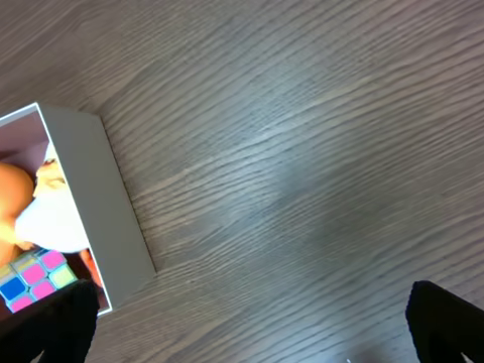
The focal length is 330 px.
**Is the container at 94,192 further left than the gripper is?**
Yes

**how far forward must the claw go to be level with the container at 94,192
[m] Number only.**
0.202

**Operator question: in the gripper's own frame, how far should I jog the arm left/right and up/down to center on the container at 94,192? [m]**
left 0.145, then down 0.067

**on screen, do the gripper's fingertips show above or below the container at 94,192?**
Below

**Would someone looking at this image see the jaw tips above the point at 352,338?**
Yes

